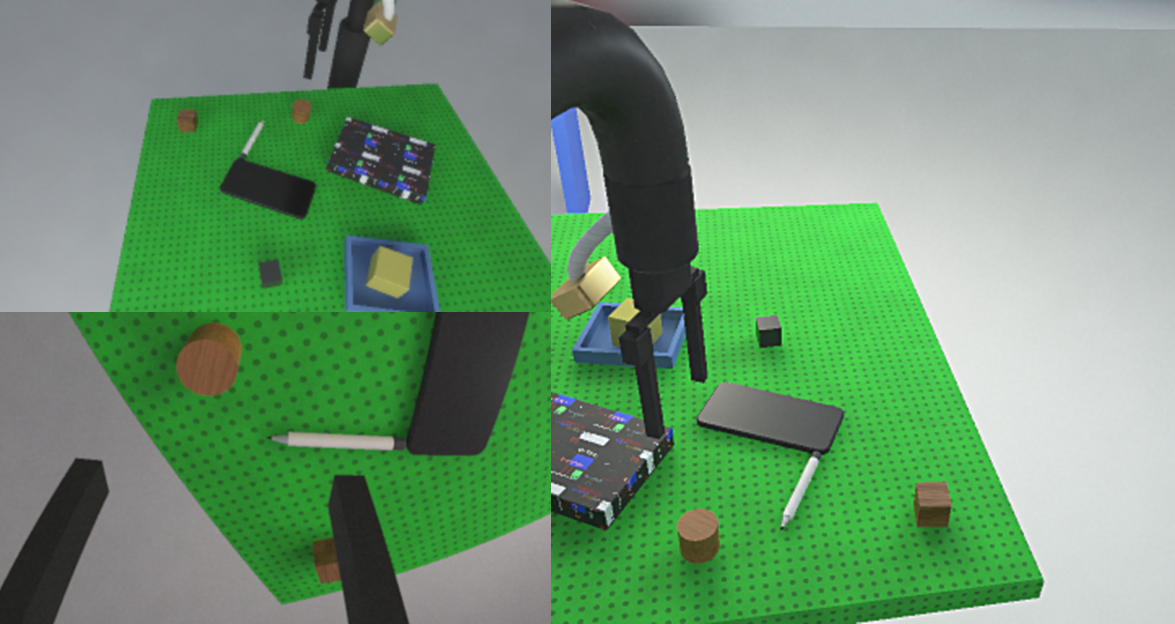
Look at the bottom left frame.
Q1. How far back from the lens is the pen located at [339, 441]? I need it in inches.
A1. around 10.9 inches

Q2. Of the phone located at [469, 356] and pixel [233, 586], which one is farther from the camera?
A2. pixel [233, 586]

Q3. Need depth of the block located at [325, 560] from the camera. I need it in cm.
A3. around 34.2 centimeters

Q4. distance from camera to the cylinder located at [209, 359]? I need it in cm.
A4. around 21.1 centimeters

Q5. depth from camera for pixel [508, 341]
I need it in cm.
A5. around 22.4 centimeters

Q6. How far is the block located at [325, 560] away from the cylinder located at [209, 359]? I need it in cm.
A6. around 21.5 centimeters

